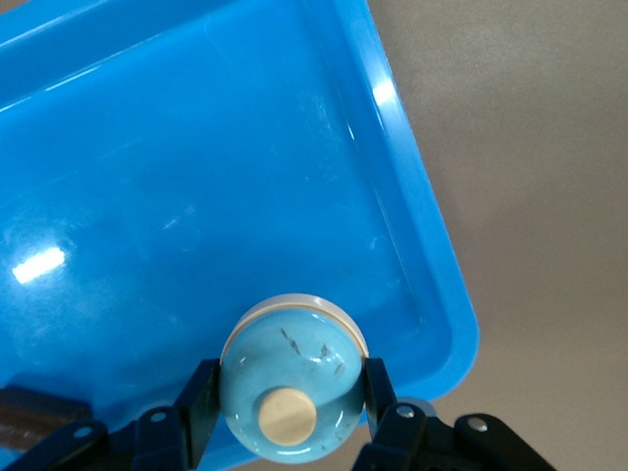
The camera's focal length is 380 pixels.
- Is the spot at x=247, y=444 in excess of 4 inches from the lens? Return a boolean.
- True
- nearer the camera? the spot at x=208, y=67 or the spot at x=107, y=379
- The spot at x=208, y=67
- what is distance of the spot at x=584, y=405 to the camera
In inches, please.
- 9.5 inches
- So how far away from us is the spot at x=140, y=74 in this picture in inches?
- 8.2 inches
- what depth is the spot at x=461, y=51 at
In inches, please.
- 8.2 inches
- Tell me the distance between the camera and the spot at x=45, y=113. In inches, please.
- 8.4 inches
